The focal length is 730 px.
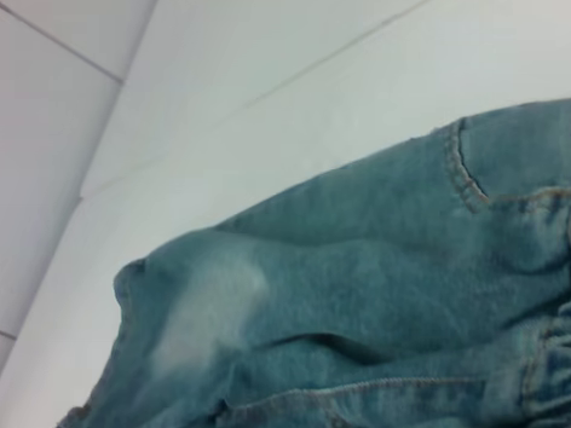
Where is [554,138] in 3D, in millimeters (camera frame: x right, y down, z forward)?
(113, -32, 309)

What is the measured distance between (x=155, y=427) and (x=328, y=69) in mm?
283

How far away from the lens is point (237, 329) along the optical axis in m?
0.43

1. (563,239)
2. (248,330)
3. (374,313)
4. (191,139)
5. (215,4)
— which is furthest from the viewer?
(215,4)

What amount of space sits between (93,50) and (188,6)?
0.18m

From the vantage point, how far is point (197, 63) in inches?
32.32

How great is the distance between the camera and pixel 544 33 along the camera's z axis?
1.220 ft

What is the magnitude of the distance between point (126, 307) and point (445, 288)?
15.09 inches

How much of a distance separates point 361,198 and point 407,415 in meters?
0.14

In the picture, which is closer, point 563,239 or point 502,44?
point 563,239

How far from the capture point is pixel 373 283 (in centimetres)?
34.9

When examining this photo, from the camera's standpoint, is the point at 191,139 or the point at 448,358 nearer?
the point at 448,358

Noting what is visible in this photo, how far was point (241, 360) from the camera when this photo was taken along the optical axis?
0.41 meters

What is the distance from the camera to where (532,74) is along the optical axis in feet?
1.20

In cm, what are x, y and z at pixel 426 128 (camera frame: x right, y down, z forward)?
(8.0, -4.8, 41.6)

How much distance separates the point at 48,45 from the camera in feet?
3.33

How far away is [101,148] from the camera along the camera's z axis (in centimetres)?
100.8

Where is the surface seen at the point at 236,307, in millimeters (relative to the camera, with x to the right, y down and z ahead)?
(-31, 59, 459)

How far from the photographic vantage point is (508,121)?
1.110 ft

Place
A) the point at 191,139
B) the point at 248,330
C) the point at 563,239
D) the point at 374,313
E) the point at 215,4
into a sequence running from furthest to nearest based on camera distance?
the point at 215,4 > the point at 191,139 > the point at 248,330 > the point at 374,313 > the point at 563,239

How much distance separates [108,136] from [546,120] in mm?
776

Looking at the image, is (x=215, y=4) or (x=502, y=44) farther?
(x=215, y=4)

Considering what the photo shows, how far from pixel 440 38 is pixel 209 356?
244 mm
